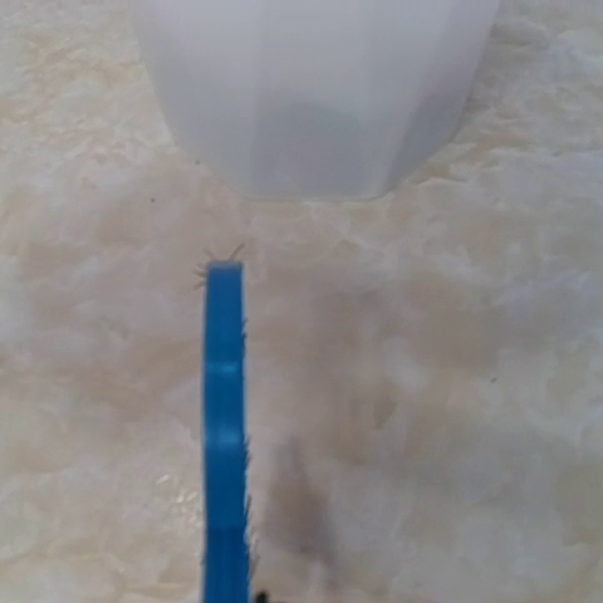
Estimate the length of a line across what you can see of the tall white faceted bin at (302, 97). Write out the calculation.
Physical span ≈ 14.8 cm
Opposite edges: (158, 98), (465, 98)
Span in the image = 465 − 158 = 307 px
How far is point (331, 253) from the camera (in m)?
0.294
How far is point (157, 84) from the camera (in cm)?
30.1
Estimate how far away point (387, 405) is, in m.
0.253
